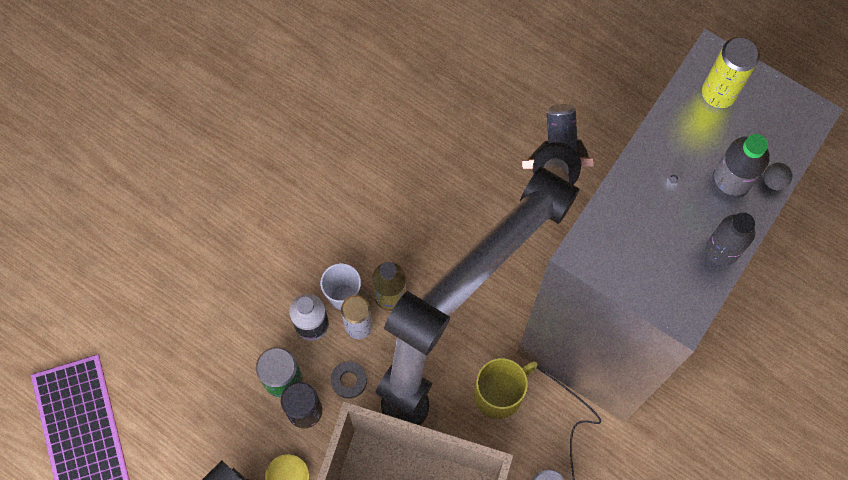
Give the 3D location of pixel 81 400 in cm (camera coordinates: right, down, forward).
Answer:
(-63.8, 29.9, 227.6)

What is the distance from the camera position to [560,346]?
6.876ft

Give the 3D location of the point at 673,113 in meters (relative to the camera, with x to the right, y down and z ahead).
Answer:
(0.369, -0.187, 1.809)

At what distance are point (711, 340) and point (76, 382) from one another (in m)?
1.202

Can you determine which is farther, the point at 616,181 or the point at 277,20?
the point at 277,20

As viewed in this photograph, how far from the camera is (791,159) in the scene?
1788 millimetres

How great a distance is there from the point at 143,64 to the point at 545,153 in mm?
902

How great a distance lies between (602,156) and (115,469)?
1113 millimetres

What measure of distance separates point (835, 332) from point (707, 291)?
0.731m

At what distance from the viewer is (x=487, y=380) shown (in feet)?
7.555

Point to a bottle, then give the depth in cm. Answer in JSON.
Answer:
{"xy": [741, 166], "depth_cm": 167.1}

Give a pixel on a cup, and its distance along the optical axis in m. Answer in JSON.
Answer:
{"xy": [340, 283], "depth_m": 2.349}

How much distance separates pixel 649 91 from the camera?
8.167 feet

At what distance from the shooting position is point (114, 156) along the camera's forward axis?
2.442m

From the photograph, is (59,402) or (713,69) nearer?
(713,69)

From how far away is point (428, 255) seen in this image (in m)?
2.381

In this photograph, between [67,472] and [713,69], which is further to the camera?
[67,472]

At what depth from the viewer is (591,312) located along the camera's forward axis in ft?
6.000

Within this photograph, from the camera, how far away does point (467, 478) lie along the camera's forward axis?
7.376 ft
